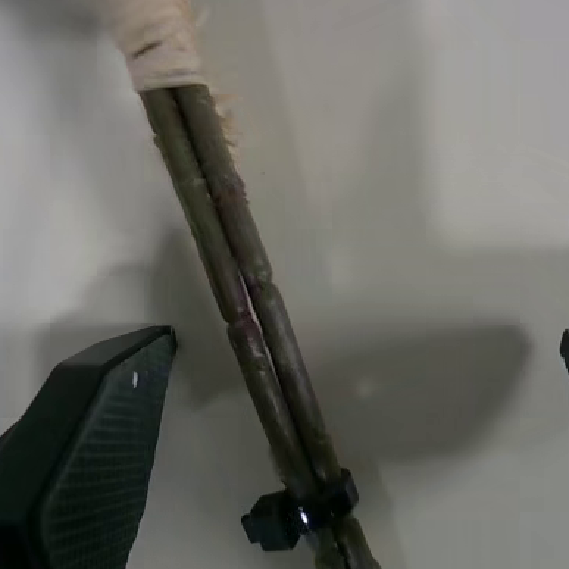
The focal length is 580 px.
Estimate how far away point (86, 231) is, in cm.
10.3
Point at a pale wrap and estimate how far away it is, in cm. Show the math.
Position in the image: (158, 22)
Endpoints: (106, 26), (187, 3)
Size in pixels = √((187 - 106)² + (26 - 3)²) = 84 px
Actual size ≈ 1.2 cm
Depth = focal length · actual size / size in pixels = 580 · 1.2 / 84 = 8.3 cm
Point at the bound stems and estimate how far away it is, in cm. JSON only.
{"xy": [247, 316], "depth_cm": 8.7}
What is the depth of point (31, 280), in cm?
10.3
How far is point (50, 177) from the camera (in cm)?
10.1
